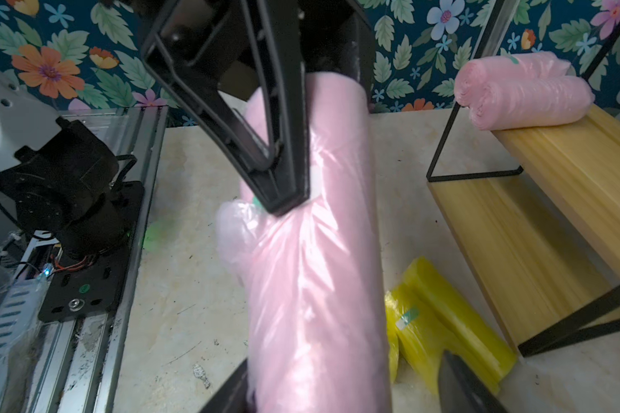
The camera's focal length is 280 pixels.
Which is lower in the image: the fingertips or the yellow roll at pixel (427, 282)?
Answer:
The fingertips.
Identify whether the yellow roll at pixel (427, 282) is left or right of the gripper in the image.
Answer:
right
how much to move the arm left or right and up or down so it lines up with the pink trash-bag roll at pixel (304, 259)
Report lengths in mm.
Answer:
left 12, up 41
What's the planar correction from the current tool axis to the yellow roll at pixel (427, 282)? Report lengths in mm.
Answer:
right 98, down 135
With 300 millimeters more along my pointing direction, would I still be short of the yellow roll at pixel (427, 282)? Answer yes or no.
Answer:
No.
